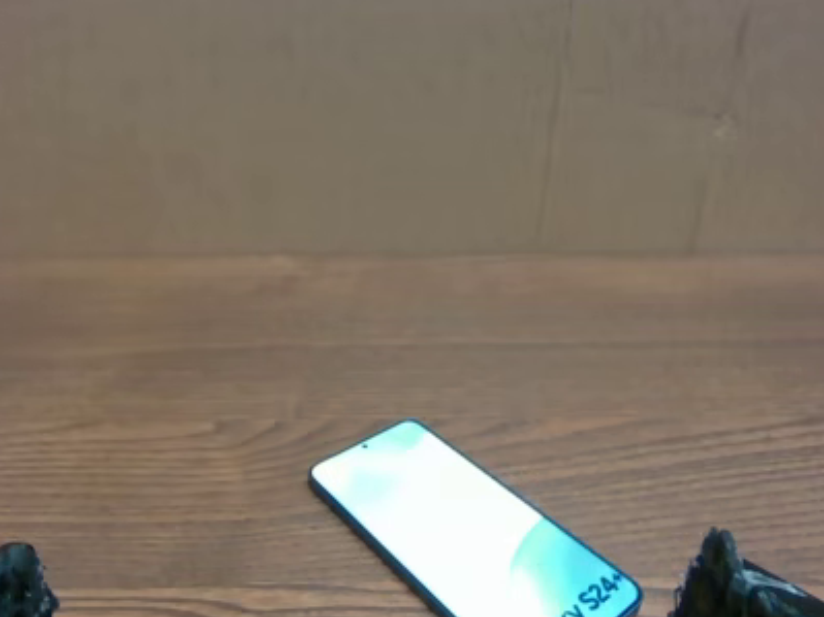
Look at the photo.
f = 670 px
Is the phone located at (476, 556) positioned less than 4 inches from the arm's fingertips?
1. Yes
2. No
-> 2
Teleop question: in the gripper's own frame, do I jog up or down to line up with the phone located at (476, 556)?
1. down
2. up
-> 1
